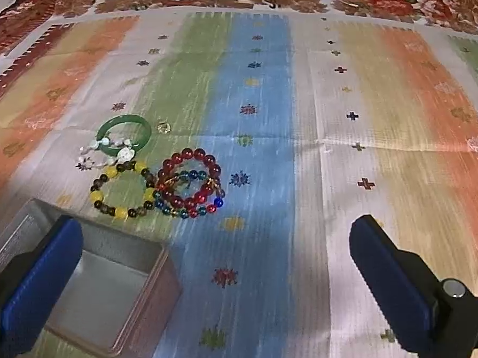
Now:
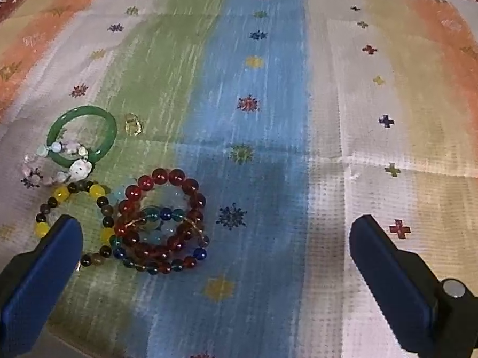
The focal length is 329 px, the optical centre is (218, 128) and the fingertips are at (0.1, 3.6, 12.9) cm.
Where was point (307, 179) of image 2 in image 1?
[293, 153]
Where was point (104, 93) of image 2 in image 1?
[139, 107]
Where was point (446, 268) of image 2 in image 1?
[408, 208]
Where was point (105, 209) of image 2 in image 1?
[147, 176]
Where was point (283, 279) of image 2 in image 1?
[280, 215]
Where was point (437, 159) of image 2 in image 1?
[395, 139]
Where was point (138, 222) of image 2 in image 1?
[173, 180]
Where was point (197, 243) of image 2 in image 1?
[216, 195]
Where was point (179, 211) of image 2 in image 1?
[203, 172]
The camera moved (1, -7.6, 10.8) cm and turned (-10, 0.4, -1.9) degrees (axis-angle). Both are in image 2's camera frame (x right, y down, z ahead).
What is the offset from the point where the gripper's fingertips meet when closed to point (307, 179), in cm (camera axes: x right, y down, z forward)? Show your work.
Match in image 1: (293, 153)
Lens distortion: small
Without the rotation = (293, 153) rotated by (10, -0.4, 1.9) degrees = (291, 98)
Disparity in y = 98 − 179 = -81 px
Pixels from centre = 98 − 128 = -30 px
Depth = (focal length × move down − pixels from centre × move ahead) / disparity = (329 × (-7.6) − (-30) × 10.8) / (-81) = (-2500.4 − (-324)) / (-81) = -2176.4 / (-81) = 26.9 cm
Right of the camera ≈ 7.5 cm
Down from the camera ≈ 4.3 cm
Offset = (right, down, depth) − fingertips = (7.5, 4.3, 26.9) − (0.1, 3.6, 12.9) = (7.4, 0.7, 14.0) cm
Would closing now pinch that exact spot? no
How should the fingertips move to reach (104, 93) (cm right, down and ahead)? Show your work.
Match in image 1: (139, 107)
Lens distortion: small
Without the rotation = (139, 107) rotated by (10, -0.4, 1.9) degrees = (136, 45)
Disparity in y = 45 − 93 = -48 px
Pixels from centre = 45 − 128 = -83 px
Depth = (focal length × move down − pixels from centre × move ahead) / disparity = (329 × (-7.6) − (-83) × 10.8) / (-48) = (-2500.4 − (-896.4)) / (-48) = -1604 / (-48) = 33.4 cm
Right of the camera ≈ -12.1 cm
Down from the camera ≈ -3.7 cm
Offset = (right, down, depth) − fingertips = (-12.1, -3.7, 33.4) − (0.1, 3.6, 12.9) = (-12.2, -7.3, 20.5) cm
Would closing now pinch that exact spot? no
